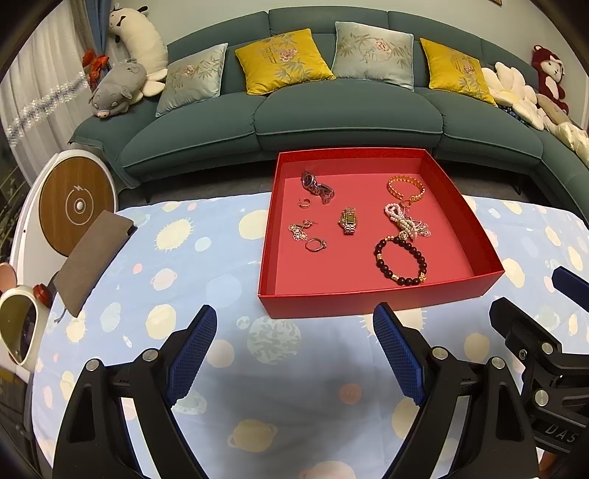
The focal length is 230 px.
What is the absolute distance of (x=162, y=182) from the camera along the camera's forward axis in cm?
120.3

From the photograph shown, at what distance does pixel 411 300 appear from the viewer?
0.182m

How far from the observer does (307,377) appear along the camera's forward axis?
174 millimetres

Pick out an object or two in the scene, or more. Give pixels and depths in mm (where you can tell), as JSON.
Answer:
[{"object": "whole brown pouch", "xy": [92, 260]}, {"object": "planet-print tablecloth", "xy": [191, 265], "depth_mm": 266}, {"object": "silver watch", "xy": [317, 187], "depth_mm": 316}, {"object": "ring", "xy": [315, 244]}, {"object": "red tray", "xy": [372, 306]}, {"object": "green sofa", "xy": [346, 118], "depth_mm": 660}]

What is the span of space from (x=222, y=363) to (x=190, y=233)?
194mm

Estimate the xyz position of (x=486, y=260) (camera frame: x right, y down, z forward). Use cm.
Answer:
(20.4, 1.4, 18.2)

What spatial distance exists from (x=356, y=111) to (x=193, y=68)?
0.895m

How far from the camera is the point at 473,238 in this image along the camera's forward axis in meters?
0.204

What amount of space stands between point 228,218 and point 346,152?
0.200 metres

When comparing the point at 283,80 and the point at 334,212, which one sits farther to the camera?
the point at 283,80

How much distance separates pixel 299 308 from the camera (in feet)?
0.622

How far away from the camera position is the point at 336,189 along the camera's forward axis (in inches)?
12.84

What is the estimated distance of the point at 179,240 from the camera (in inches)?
11.77

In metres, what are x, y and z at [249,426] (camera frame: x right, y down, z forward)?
(-0.040, 0.152, 0.148)

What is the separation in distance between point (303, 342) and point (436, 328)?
0.430 ft

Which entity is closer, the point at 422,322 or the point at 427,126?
the point at 422,322

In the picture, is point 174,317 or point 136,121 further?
point 136,121

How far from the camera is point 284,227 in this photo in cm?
28.9
